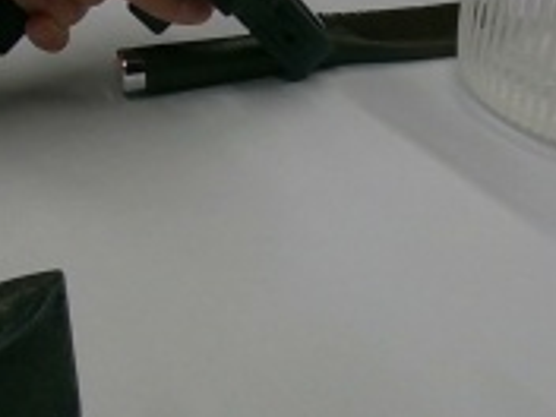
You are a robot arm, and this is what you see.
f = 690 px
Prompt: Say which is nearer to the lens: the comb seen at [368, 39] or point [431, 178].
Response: point [431, 178]

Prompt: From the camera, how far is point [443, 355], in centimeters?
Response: ~20 cm

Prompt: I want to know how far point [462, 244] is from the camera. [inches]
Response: ~9 in

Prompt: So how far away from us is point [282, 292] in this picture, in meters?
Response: ~0.22 m

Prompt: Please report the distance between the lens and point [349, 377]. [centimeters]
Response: ~19 cm

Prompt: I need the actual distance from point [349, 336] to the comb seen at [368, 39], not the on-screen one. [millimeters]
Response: ~187 mm

